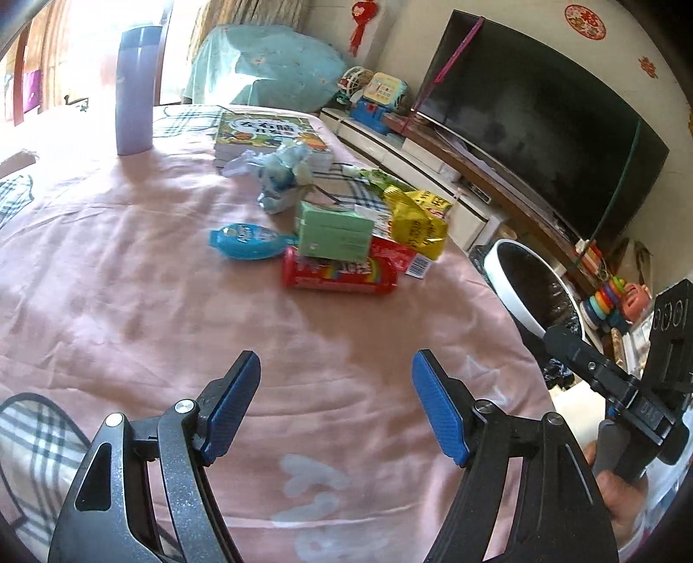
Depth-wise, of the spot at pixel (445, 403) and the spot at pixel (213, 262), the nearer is the spot at pixel (445, 403).
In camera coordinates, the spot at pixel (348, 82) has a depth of one thousand two hundred sixty-two millimetres.
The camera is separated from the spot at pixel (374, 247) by two hundred thirty-four millimetres.
